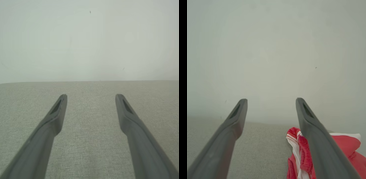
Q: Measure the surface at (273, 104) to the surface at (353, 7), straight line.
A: approximately 47.6 cm
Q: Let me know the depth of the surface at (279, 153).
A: approximately 29.0 cm
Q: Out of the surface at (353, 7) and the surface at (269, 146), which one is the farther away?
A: the surface at (353, 7)
